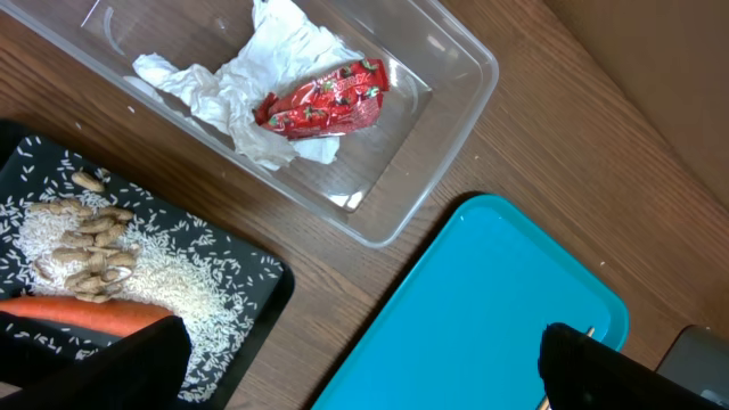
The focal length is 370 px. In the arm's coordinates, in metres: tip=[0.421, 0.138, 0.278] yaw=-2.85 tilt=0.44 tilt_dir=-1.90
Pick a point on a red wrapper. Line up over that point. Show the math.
Red wrapper: at (333, 106)
Where the gripper would land: (290, 211)
Error right in the image ~ 0.032 m
Error up in the image ~ 0.094 m
Image right, in the arm's axes = (cos(yaw), sin(yaw)) = (cos(-2.85), sin(-2.85)) = (-0.958, -0.287)
Image up, in the arm's axes = (-sin(yaw), cos(yaw)) = (0.287, -0.958)
Move = error right * image right + error up * image up = 0.032 * (-0.958, -0.287) + 0.094 * (0.287, -0.958) = (-0.004, -0.099) m
Target = tip + move = (0.421, 0.138) + (-0.004, -0.099) = (0.417, 0.039) m
Length of the move = sqrt((-0.004)**2 + (-0.099)**2) = 0.099 m
Lined up before the move (within 0.02 m)? 0.099 >= 0.02, so no
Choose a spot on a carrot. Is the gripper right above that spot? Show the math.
Carrot: at (117, 318)
Where the gripper would land: (290, 211)
Error right in the image ~ -0.151 m
Error up in the image ~ -0.088 m
Image right, in the arm's axes = (cos(yaw), sin(yaw)) = (cos(-2.85), sin(-2.85)) = (-0.958, -0.287)
Image up, in the arm's axes = (-sin(yaw), cos(yaw)) = (0.287, -0.958)
Move = error right * image right + error up * image up = -0.151 * (-0.958, -0.287) + (-0.088) * (0.287, -0.958) = (0.119, 0.128) m
Target = tip + move = (0.421, 0.138) + (0.119, 0.128) = (0.540, 0.266) m
Length of the move = sqrt(0.119**2 + 0.128**2) = 0.175 m
Lined up (within 0.02 m)? 0.175 >= 0.02, so no
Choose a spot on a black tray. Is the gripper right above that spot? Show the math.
Black tray: at (269, 294)
Where the gripper would land: (290, 211)
Error right in the image ~ -0.022 m
Error up in the image ~ -0.082 m
Image right, in the arm's axes = (cos(yaw), sin(yaw)) = (cos(-2.85), sin(-2.85)) = (-0.958, -0.287)
Image up, in the arm's axes = (-sin(yaw), cos(yaw)) = (0.287, -0.958)
Move = error right * image right + error up * image up = -0.022 * (-0.958, -0.287) + (-0.082) * (0.287, -0.958) = (-0.002, 0.085) m
Target = tip + move = (0.421, 0.138) + (-0.002, 0.085) = (0.419, 0.223) m
Length of the move = sqrt((-0.002)**2 + 0.085**2) = 0.085 m
Lined up (within 0.02 m)? 0.085 >= 0.02, so no
